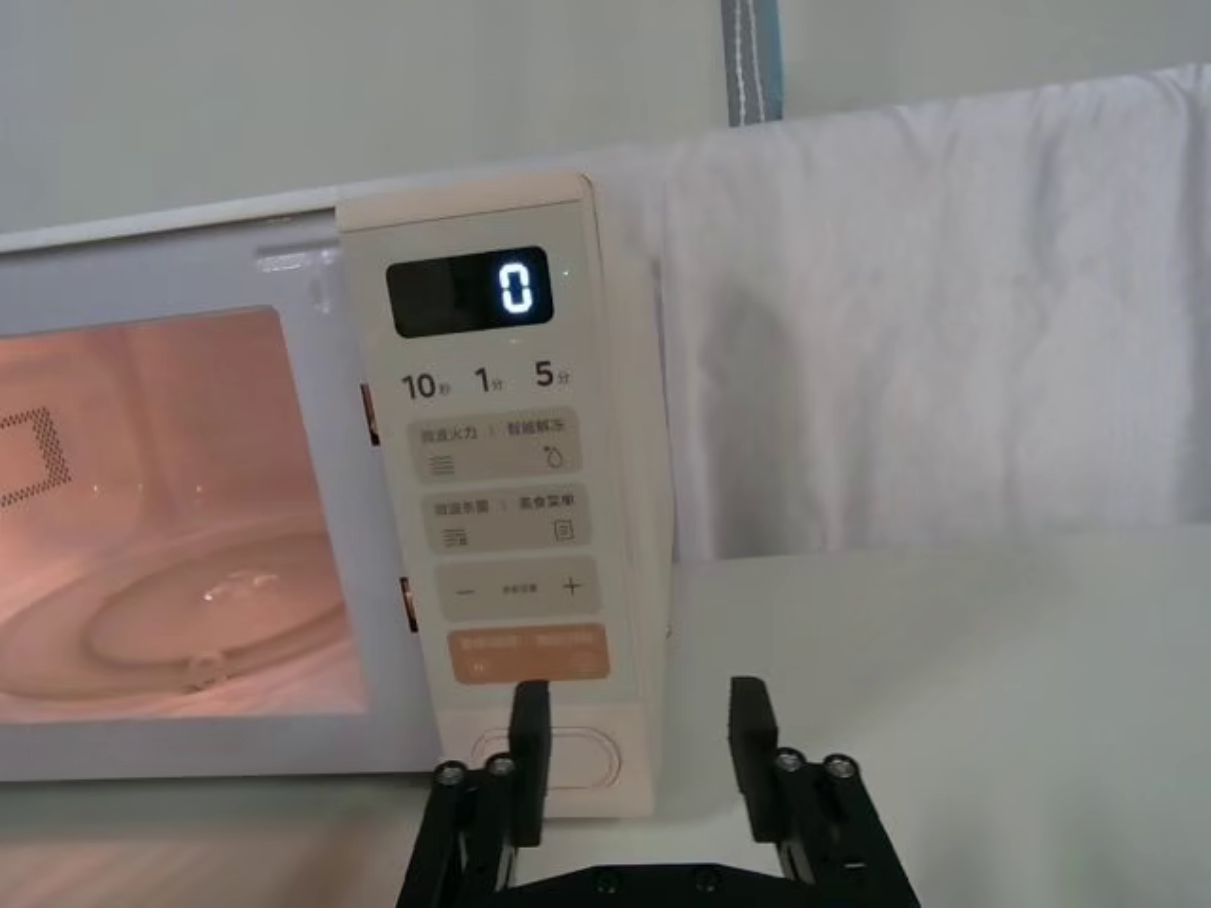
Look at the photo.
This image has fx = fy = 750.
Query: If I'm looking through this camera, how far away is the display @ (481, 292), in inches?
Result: 9.2 in
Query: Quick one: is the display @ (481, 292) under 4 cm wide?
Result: Yes
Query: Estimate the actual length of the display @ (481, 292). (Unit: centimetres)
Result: 5.1 cm
